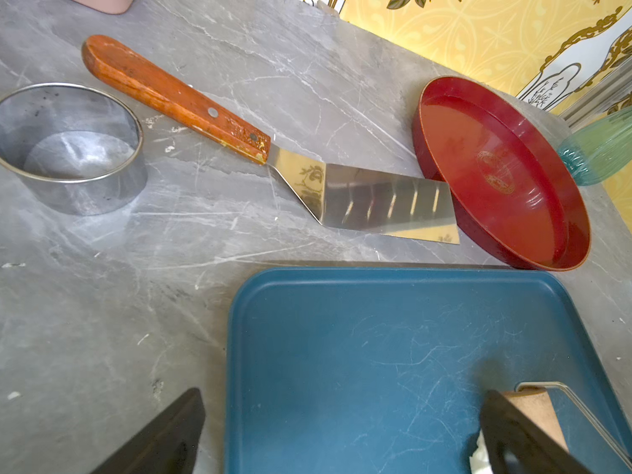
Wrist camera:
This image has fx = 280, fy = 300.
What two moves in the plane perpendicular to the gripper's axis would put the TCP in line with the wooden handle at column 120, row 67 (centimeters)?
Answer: You'd move 13.0 centimeters to the left and 10.0 centimeters up.
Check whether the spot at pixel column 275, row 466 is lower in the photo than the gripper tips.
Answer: Yes.
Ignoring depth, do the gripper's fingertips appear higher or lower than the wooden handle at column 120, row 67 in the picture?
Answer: In the picture, the gripper's fingertips appear lower than the wooden handle at column 120, row 67.
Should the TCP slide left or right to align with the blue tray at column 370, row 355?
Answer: My answer: right.
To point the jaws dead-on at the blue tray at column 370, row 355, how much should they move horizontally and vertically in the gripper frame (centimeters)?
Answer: To line the gripper up with the blue tray at column 370, row 355 in its own frame, it should move 2.5 centimeters to the right and 8.0 centimeters down.
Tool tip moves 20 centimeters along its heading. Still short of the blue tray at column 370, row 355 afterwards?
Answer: no
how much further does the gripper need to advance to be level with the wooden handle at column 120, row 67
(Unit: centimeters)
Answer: Around 13.2 centimeters to go.
